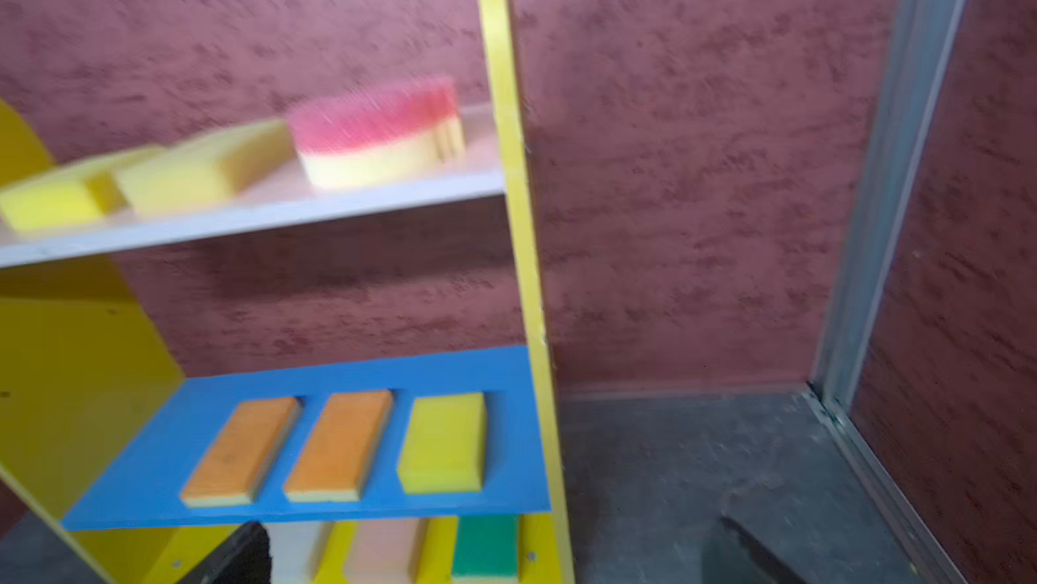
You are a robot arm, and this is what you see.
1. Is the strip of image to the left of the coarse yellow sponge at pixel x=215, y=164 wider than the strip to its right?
no
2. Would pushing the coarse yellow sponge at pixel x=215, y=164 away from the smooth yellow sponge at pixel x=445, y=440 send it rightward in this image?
no
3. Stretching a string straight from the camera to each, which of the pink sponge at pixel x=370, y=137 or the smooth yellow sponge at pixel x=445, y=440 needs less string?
the pink sponge
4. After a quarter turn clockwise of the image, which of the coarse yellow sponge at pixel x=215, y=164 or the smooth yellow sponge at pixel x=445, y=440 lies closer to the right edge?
the coarse yellow sponge
